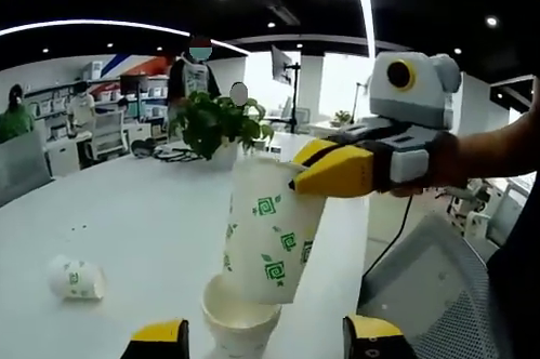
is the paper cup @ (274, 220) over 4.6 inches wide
no
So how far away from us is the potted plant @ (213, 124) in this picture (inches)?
29 inches
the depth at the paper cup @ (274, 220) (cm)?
13 centimetres
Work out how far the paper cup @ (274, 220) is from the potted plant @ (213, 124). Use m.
0.70 metres
